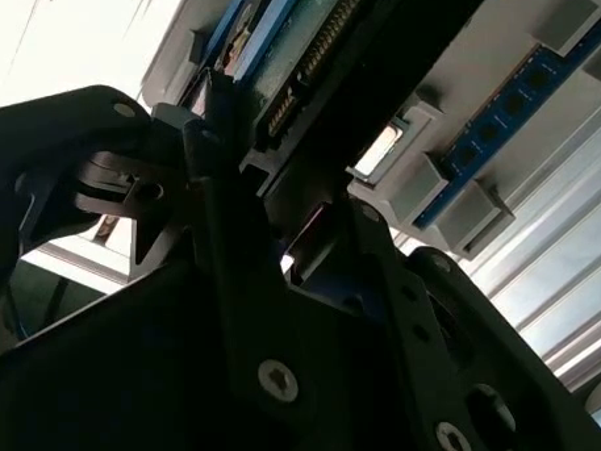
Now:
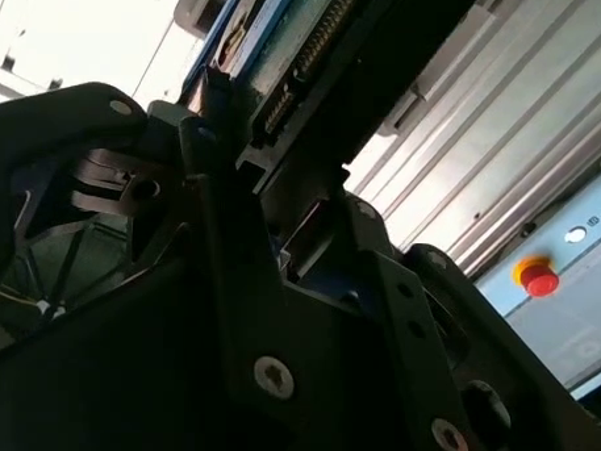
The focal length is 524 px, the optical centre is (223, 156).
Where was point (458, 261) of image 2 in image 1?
hidden
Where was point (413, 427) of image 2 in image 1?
on the gripper
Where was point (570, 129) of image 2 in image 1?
out of view
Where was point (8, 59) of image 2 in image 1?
out of view
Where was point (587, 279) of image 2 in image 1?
out of view
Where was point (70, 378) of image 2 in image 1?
on the gripper
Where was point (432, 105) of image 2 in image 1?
[514, 204]
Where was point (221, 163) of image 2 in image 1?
on the gripper
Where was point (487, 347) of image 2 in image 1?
on the gripper
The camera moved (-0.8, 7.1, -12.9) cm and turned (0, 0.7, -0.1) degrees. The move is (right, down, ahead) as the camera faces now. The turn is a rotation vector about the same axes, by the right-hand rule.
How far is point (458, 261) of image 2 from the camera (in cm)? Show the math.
Match in image 1: hidden, so can't triangulate
Depth by eye ≈ 52.3 cm
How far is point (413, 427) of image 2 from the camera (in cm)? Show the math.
Match in image 1: it moves with the camera, so can't triangulate
Depth by eye ≈ 6.8 cm
